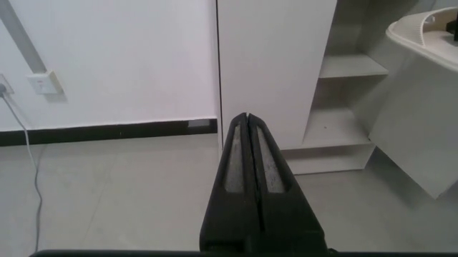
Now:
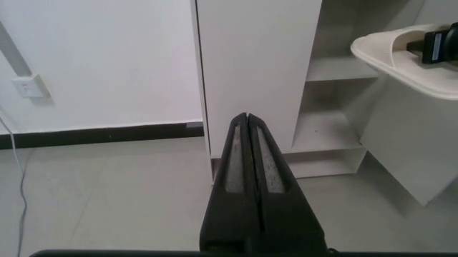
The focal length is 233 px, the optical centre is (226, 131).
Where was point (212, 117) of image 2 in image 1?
[226, 112]
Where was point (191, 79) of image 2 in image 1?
[202, 76]
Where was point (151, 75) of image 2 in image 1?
[163, 72]
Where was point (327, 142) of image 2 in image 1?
[336, 138]
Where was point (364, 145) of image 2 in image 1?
[373, 141]
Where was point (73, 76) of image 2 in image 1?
[86, 73]
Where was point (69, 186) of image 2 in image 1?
[82, 182]
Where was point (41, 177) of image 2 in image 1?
[55, 173]
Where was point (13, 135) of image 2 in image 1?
[27, 132]
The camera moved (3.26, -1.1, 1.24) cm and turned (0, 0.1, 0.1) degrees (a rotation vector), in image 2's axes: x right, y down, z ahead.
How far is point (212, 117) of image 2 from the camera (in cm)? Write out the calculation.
Same point in image 1: (226, 112)
Lens distortion: small
Corrected for the turn = (226, 112) rotated by (0, -0.1, -0.1) degrees = (226, 112)
Parallax in x = 226 - 212 = 14 px
Pixels from centre = 226 - 226 = 0 px
Depth = (focal length * move right - pixels from centre * move ahead) / parallax = (233 * 3.26 - 0 * 1.24) / 14 = (759.58 - 0) / 14 = 759.58 / 14 = 54.3 cm
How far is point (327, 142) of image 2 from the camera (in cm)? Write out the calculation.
Same point in image 1: (336, 138)
Lens distortion: small
Corrected for the turn = (336, 138) rotated by (0, -0.1, -0.1) degrees = (336, 138)
Parallax in x = 336 - 327 = 9 px, too small to triangulate
Estimated depth ≈ 68.0 cm
